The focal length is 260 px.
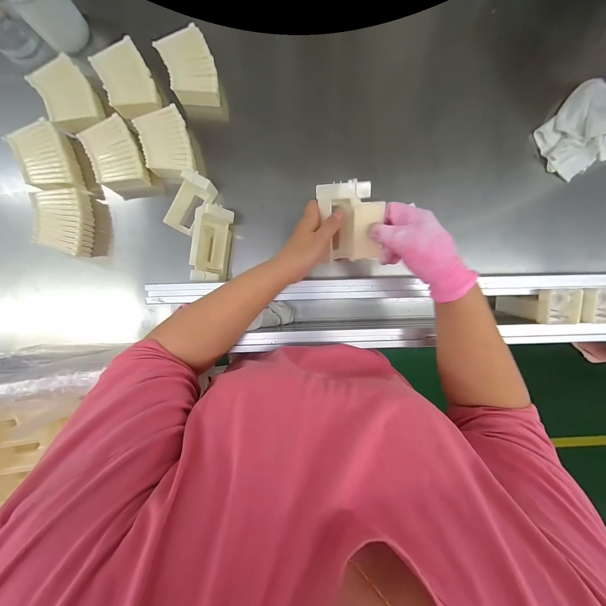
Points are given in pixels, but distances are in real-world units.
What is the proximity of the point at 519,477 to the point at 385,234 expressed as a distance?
252 mm

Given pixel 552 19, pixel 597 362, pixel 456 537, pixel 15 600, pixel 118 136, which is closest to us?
pixel 15 600

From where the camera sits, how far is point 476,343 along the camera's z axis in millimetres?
306

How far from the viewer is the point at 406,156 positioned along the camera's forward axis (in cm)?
53.0

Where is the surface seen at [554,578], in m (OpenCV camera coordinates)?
(0.146, 0.160, 0.151)

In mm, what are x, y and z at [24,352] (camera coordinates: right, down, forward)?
(-478, 86, 445)

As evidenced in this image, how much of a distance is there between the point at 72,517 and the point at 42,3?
2.325 feet

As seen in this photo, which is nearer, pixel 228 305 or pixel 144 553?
pixel 144 553

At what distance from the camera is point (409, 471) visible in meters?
0.196

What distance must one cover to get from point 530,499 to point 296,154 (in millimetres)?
578

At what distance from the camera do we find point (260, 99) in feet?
1.511

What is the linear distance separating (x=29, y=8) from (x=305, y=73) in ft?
1.424

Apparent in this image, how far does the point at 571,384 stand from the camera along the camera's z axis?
158.4cm

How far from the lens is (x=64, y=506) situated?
142mm

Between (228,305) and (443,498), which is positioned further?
(228,305)

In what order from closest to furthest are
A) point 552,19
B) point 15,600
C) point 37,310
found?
point 15,600, point 37,310, point 552,19

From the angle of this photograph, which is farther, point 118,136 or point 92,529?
point 118,136

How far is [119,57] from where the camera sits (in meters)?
0.443

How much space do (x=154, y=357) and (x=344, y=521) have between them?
224mm

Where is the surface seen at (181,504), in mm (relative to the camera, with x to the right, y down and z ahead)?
(-70, 117, 150)

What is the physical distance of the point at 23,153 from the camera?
451 mm

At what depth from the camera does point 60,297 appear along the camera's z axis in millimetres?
535

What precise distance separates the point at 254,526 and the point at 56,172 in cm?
60.1
